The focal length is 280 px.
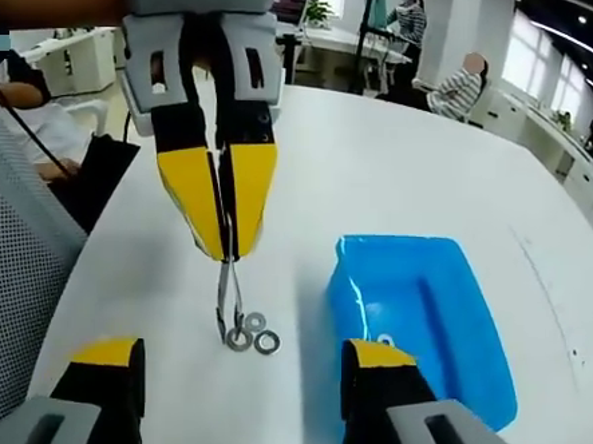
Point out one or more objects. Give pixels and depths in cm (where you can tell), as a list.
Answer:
- tweezers (222, 296)
- table (379, 183): 37.2 cm
- blue container (447, 302): 22.3 cm

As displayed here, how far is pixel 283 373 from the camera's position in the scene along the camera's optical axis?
0.581ft

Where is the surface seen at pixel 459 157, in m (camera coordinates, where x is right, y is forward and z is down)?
(0.351, 0.517, -0.131)

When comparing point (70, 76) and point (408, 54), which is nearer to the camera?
point (408, 54)

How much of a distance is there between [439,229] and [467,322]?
0.506 feet

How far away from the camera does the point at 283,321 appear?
0.207 metres

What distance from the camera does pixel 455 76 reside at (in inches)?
60.46

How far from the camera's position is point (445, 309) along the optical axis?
0.738ft

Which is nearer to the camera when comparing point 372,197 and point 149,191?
point 149,191

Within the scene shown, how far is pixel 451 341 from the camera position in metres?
0.205

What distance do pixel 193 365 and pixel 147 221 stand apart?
0.153 m

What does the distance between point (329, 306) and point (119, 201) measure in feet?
0.786

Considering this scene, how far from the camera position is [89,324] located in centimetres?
16.3

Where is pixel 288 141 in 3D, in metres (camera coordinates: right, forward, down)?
(-0.010, 0.413, -0.121)

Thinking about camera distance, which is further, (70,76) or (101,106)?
(70,76)

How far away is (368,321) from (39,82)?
3.103 ft

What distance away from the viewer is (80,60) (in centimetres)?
206.4

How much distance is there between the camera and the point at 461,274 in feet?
0.704
